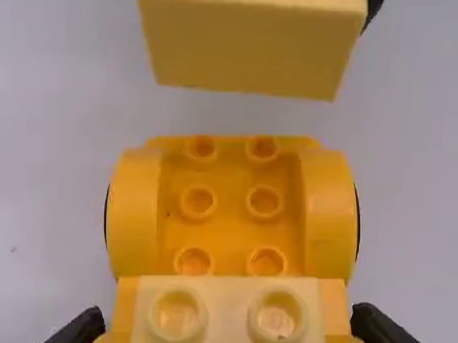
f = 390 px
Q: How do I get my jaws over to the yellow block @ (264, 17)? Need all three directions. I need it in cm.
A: 0.5 right; 7.0 up; 1.0 back
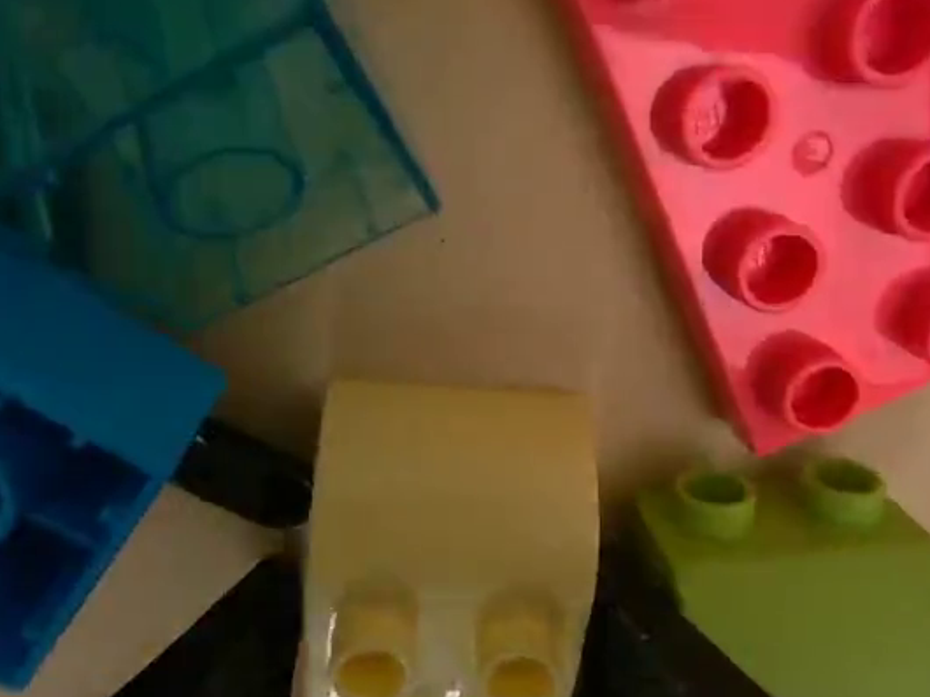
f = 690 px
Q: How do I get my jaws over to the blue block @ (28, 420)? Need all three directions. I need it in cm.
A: 3.9 left; 3.8 up; 1.6 back
